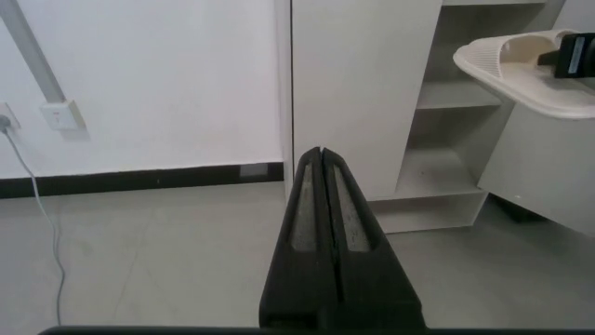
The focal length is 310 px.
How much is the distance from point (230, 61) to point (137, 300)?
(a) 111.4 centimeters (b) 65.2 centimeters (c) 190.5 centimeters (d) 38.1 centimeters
(b) 65.2 centimeters

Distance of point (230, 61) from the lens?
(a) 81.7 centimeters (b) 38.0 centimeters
(a) 81.7 centimeters

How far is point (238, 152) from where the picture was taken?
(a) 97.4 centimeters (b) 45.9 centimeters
(a) 97.4 centimeters

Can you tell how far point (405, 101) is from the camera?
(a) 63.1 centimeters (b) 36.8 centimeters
(a) 63.1 centimeters

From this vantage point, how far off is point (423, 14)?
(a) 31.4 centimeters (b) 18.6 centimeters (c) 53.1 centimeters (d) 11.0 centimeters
(c) 53.1 centimeters

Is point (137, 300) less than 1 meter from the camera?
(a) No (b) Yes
(b) Yes

